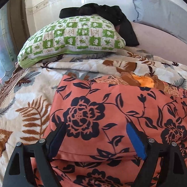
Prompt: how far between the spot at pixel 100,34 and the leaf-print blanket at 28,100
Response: 32.8 cm.

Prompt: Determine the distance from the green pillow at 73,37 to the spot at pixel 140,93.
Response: 29.1 cm.

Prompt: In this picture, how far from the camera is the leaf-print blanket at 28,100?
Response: 20.9 cm.

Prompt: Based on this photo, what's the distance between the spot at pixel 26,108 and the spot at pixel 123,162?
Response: 25.7 cm.

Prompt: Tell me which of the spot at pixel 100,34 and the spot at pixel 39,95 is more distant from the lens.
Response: The spot at pixel 100,34.

